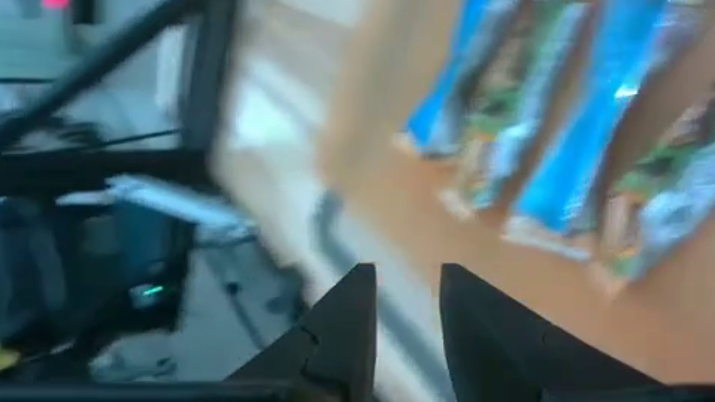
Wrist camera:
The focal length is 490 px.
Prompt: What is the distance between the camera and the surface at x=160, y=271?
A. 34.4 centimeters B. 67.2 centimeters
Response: B

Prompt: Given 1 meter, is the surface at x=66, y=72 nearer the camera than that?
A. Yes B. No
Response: A

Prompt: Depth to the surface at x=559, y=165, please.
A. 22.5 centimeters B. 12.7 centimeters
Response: A

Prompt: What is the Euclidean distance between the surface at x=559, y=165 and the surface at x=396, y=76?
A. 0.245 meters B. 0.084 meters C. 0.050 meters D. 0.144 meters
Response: D

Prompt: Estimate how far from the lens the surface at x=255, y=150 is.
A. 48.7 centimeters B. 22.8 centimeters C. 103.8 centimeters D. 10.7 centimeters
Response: A

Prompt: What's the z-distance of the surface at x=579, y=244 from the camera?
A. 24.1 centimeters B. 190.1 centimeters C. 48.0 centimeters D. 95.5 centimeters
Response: A

